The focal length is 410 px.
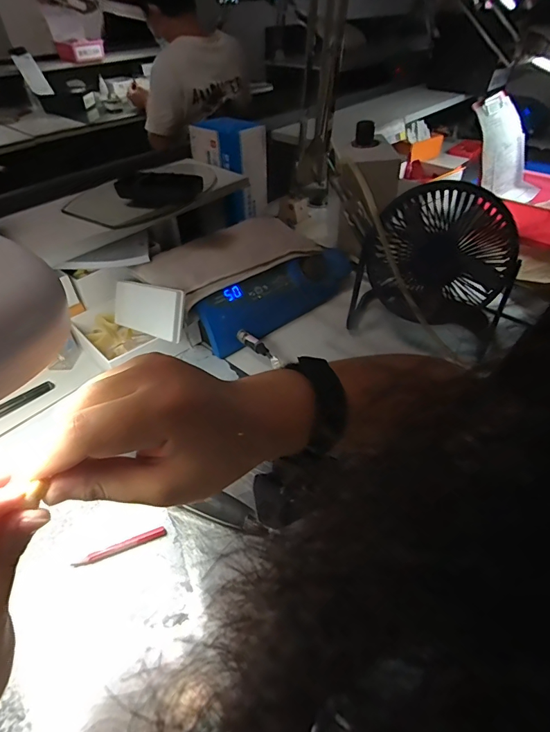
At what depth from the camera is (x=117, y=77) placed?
2.030 meters

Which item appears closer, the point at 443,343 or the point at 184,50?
the point at 443,343

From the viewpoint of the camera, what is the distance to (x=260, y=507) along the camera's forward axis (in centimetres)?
27.0

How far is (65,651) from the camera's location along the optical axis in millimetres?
300

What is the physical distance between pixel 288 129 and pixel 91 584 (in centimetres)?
80.2

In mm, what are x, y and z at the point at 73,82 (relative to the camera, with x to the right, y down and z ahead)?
(-923, -1300, 1864)

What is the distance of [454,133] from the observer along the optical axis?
125.5 centimetres

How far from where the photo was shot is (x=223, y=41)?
4.602 ft

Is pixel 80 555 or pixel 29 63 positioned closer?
pixel 80 555

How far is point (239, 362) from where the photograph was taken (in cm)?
52.5

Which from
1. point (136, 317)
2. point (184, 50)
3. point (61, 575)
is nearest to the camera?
point (61, 575)

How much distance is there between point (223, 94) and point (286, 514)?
5.323 feet

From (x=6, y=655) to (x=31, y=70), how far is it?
2.101m

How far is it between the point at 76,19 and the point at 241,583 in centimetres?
242.2

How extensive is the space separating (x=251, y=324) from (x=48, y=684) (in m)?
0.401

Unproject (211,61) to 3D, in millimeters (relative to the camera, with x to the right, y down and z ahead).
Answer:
(-221, -1063, 1419)

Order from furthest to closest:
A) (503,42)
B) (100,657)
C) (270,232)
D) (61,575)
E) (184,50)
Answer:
1. (184,50)
2. (503,42)
3. (270,232)
4. (61,575)
5. (100,657)

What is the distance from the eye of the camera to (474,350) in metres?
0.544

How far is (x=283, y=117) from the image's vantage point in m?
1.503

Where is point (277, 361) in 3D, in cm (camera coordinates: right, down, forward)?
(0.3, -0.6, 49.7)

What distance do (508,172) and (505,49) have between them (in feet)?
0.674

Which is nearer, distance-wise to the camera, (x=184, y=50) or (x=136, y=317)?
(x=136, y=317)

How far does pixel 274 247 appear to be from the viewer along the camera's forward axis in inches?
23.24
